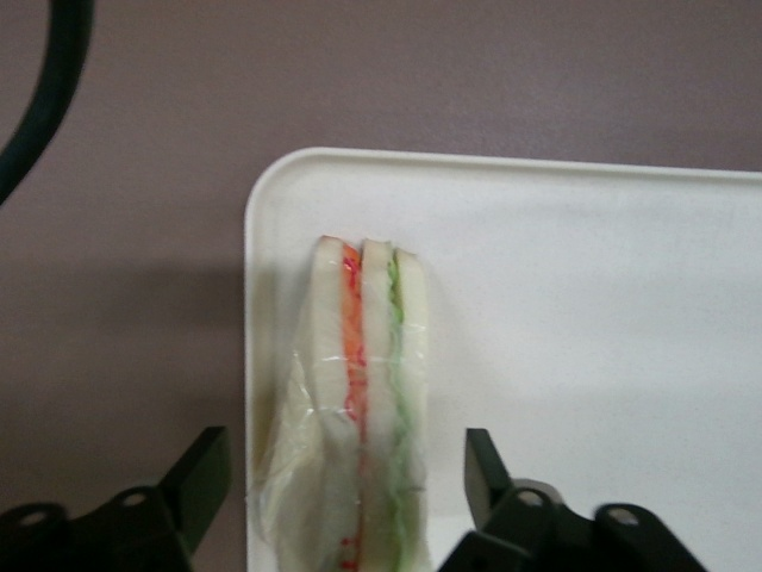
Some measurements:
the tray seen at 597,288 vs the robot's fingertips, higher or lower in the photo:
higher
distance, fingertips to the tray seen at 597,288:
0.144 meters
